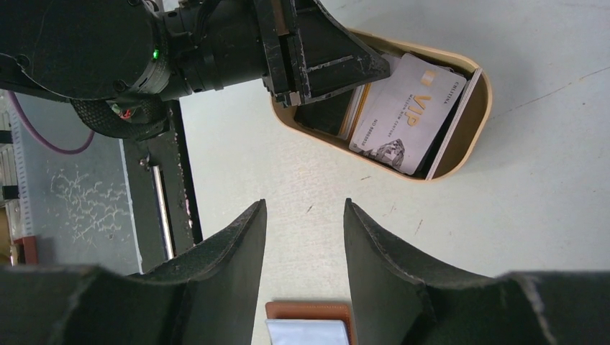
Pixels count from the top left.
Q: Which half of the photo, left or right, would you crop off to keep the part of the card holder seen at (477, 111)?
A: Left.
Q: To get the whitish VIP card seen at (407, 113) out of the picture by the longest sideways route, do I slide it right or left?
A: Left.
